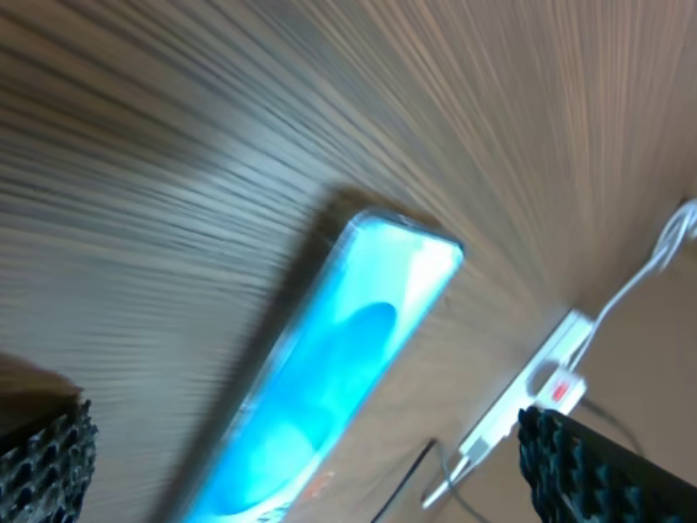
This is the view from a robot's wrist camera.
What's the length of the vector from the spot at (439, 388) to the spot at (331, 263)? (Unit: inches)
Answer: around 7.8 inches
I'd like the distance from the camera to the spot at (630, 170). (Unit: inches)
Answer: around 12.7 inches
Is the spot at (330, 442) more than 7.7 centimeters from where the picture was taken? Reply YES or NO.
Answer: YES
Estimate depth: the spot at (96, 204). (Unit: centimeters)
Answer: around 7.1 centimeters
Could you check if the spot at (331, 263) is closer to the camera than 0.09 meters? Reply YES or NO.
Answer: NO
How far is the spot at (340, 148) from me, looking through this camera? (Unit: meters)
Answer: around 0.105 meters
